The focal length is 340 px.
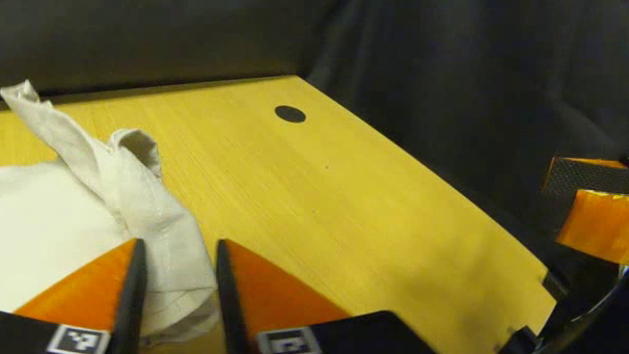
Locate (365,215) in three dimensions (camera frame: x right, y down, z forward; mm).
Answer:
(72, 60, 450)

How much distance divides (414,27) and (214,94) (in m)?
0.509

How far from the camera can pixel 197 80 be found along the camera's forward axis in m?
0.514

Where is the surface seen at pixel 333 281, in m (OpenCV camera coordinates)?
(0.029, 0.128, 0.349)

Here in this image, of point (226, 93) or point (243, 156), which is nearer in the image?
point (243, 156)

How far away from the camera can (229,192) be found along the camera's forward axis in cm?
38.4

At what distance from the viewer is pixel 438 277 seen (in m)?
0.421

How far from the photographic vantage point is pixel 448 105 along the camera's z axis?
749 mm

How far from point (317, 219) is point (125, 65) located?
350 mm

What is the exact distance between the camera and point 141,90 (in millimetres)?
461

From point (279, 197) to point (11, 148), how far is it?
34.4cm

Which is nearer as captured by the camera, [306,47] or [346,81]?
[306,47]

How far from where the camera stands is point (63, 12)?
0.252 metres

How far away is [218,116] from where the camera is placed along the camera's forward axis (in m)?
0.493

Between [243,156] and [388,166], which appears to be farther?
[388,166]

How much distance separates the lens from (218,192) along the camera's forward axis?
1.231 ft

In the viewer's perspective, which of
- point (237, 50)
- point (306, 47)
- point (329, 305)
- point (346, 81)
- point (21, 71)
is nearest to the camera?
point (329, 305)

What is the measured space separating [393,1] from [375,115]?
328 millimetres

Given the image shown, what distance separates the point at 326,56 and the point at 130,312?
0.706m

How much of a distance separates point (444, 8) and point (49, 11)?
2.524 ft

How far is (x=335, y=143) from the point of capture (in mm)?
560

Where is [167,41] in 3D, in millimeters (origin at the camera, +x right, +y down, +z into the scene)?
(-198, -215, 392)

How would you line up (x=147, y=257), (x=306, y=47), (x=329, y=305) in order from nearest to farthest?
(x=329, y=305) < (x=147, y=257) < (x=306, y=47)
